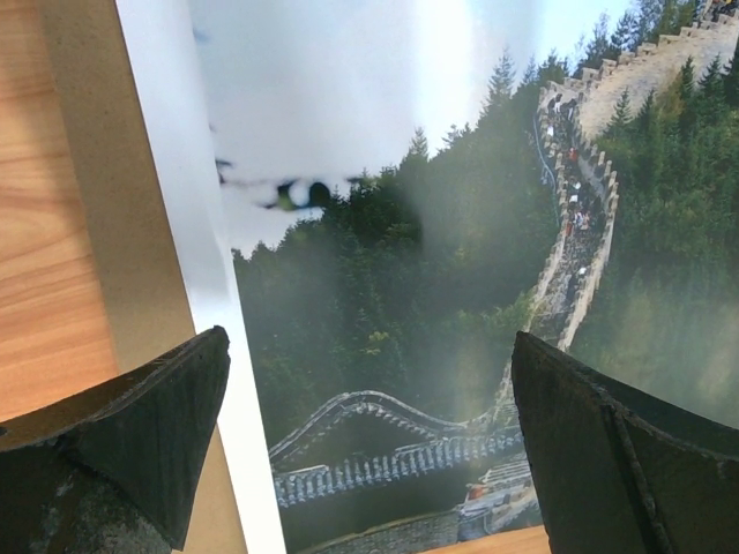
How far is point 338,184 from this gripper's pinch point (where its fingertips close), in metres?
0.049

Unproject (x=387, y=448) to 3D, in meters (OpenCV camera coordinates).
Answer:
(0.008, 0.077, 0.223)

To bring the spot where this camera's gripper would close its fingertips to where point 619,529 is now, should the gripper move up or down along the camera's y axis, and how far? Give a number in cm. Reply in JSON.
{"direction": "down", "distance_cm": 2.5}

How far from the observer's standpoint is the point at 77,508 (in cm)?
7.2

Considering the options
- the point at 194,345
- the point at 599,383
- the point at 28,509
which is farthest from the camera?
the point at 194,345

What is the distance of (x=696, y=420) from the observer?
0.281ft

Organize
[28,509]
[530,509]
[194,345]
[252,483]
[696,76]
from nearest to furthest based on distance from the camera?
[28,509] < [194,345] < [696,76] < [252,483] < [530,509]

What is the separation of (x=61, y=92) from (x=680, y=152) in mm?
198

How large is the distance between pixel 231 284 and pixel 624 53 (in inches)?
5.72

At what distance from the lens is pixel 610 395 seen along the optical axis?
95 mm

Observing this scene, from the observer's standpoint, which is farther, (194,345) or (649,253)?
(649,253)

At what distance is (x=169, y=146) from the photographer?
140 mm

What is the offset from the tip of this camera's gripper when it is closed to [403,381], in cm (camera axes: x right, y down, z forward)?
(1.4, 2.4, 5.5)

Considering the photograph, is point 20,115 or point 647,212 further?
point 647,212

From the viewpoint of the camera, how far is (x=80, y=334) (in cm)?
16.6

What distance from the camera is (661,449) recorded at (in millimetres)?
73

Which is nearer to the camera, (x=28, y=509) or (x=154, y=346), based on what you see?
(x=28, y=509)

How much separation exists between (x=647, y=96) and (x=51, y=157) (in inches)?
7.23

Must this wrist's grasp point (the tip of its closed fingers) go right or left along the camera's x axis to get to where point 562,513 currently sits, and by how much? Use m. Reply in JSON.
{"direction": "right", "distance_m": 0.043}

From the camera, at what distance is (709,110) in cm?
17.2

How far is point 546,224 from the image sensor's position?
0.595 ft

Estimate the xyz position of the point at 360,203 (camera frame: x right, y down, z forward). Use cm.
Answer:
(-0.3, -2.4, 16.1)

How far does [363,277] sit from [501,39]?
0.086 meters

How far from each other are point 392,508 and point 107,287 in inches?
6.69

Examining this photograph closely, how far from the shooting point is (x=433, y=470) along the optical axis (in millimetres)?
238

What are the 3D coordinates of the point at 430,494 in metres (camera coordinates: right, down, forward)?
(0.030, 0.109, 0.247)

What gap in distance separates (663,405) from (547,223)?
10.0 centimetres
